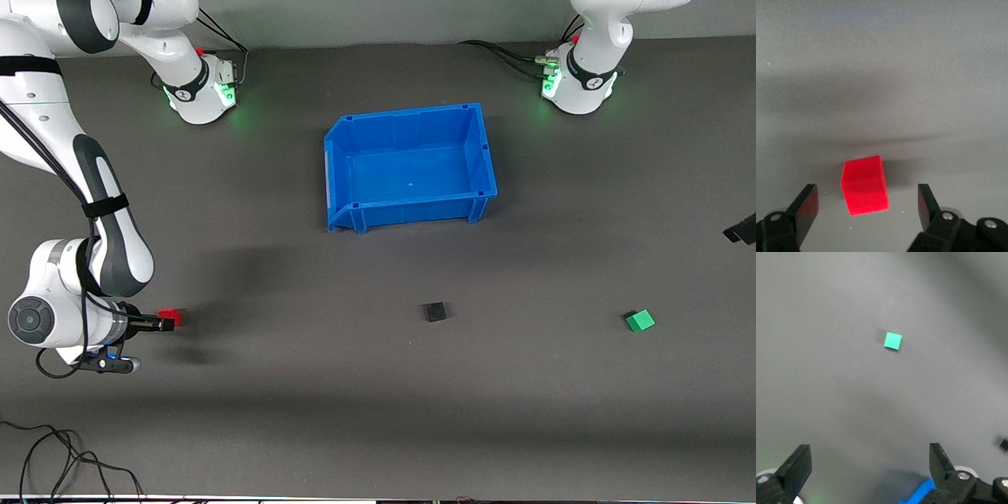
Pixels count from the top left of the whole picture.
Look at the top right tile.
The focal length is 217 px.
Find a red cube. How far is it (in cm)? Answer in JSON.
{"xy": [863, 185], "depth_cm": 16.9}
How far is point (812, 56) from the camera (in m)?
0.169
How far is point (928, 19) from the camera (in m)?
0.165
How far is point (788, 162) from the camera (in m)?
0.198
